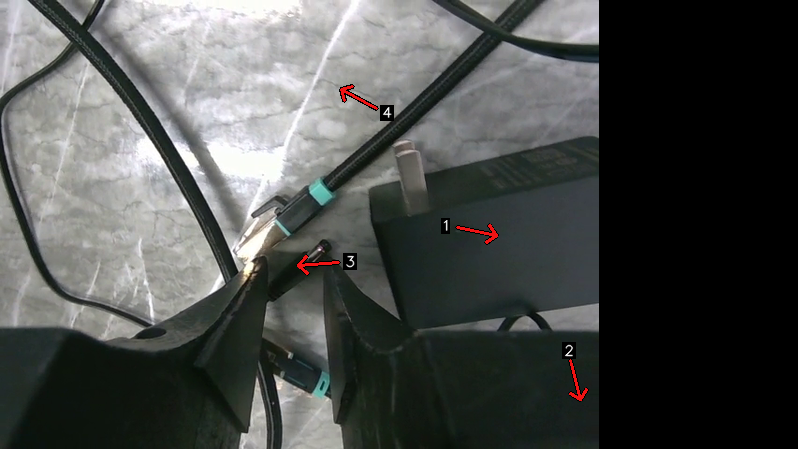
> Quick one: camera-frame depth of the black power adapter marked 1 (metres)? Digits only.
0.104
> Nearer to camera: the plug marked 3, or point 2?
point 2
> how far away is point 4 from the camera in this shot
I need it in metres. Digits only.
0.123
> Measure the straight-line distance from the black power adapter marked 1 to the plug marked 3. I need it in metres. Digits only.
0.073
